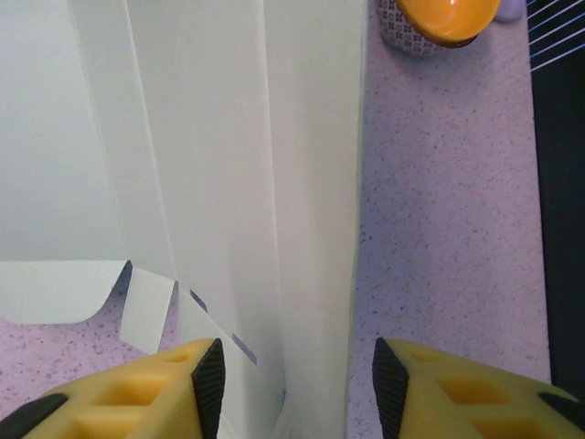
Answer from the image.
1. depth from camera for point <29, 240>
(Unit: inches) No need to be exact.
Depth: 9 inches.
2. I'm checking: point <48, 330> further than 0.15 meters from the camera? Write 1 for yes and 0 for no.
1
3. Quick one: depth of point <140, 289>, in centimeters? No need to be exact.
It's about 22 centimeters away.
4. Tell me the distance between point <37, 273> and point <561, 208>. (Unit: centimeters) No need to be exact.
They're about 53 centimeters apart.
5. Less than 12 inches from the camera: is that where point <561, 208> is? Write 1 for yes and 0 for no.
0
